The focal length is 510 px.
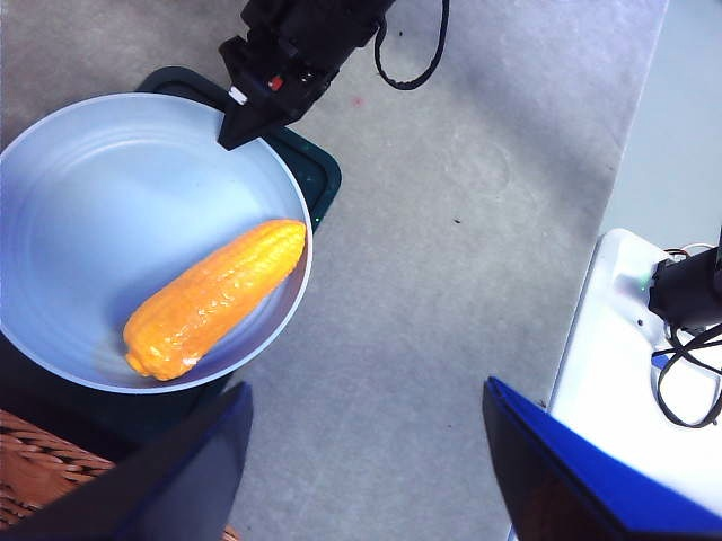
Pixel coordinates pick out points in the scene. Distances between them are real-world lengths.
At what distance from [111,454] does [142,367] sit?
5.6 cm

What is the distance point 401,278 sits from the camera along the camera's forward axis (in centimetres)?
40.7

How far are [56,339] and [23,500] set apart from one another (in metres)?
0.091

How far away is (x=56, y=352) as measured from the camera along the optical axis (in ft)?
1.008

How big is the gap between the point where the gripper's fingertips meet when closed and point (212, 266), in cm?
23.2

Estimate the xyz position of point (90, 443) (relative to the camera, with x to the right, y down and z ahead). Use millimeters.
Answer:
(-169, 104, 311)

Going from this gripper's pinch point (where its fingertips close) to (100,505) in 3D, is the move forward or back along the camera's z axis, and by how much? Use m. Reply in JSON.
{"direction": "back", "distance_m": 0.050}

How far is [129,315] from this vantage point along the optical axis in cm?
33.6

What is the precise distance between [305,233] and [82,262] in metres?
0.146

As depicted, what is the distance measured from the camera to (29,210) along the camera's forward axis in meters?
0.333

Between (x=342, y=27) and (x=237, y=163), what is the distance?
133mm

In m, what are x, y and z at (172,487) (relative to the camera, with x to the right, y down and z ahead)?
(-0.032, 0.035, 0.082)

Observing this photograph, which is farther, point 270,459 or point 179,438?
point 270,459

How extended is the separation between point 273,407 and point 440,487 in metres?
0.133

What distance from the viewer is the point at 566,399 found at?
0.417m

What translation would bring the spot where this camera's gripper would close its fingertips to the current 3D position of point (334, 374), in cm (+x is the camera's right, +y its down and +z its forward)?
(-2.6, 4.5, 24.6)

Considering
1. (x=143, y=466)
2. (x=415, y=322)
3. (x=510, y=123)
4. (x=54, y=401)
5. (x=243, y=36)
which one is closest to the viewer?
(x=143, y=466)

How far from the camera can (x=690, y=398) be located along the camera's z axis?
0.452 m

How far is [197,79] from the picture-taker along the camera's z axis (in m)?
0.397

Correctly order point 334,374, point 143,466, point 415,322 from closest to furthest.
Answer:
point 143,466 < point 334,374 < point 415,322

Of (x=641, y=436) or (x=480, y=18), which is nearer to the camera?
(x=641, y=436)

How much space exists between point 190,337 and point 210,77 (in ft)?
0.715

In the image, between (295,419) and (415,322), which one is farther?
(415,322)

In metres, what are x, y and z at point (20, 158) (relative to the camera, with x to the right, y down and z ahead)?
(-0.221, -0.072, 0.325)

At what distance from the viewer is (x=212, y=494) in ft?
0.322

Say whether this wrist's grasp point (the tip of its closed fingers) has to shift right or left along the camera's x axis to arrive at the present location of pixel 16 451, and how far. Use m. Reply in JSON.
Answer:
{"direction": "left", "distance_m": 0.174}

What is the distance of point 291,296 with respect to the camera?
1.161ft
